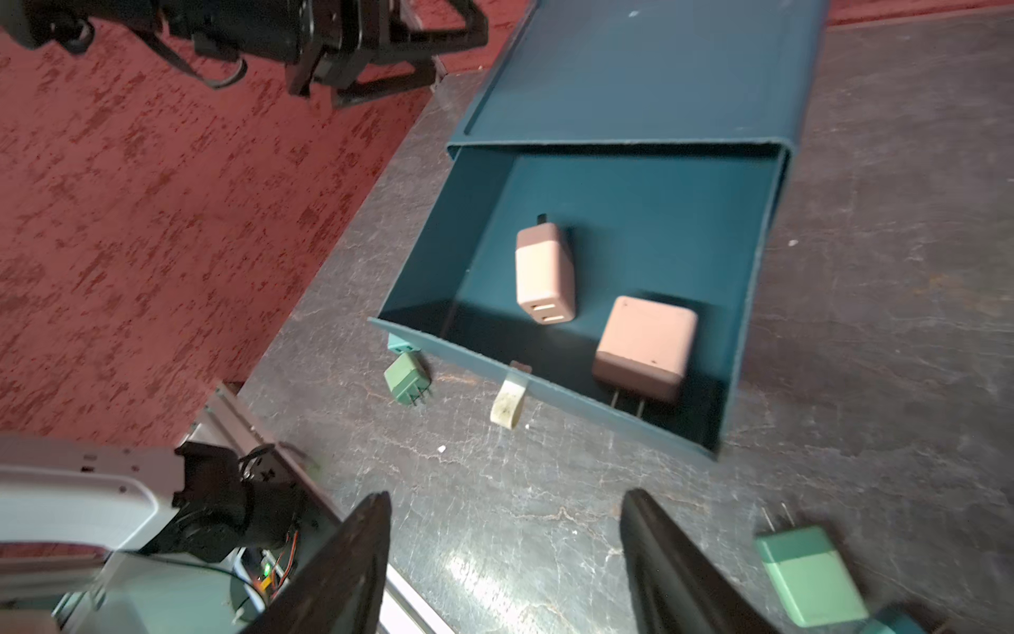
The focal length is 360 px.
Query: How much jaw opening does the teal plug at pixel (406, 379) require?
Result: 4.6 centimeters
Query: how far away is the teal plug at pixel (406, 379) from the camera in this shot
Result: 42.1 centimeters
